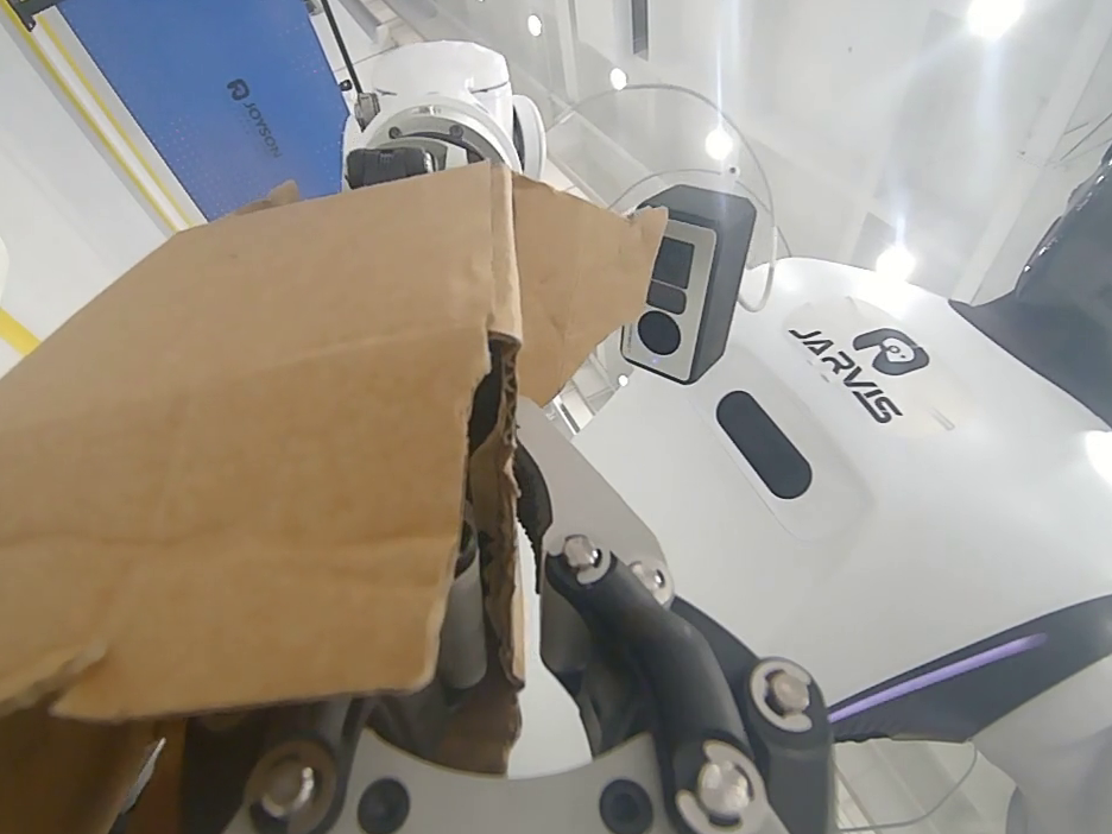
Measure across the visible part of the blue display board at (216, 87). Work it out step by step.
True size ≈ 87.0 cm
Edge pixels: (137, 121), (319, 44)
Apparent size = sqrt((319 - 137)^2 + (121 - 44)^2) = 198 px
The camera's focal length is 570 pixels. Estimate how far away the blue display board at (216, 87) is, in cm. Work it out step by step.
Distance from the camera = focal length * true size / apparent size = 570 * 87.0 / 198 = 250.5 cm
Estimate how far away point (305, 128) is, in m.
2.688
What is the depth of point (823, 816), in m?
0.060
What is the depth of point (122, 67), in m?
2.253
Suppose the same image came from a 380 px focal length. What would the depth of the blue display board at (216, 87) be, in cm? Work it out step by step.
Distance from the camera = focal length * true size / apparent size = 380 * 87.0 / 198 = 167.0 cm
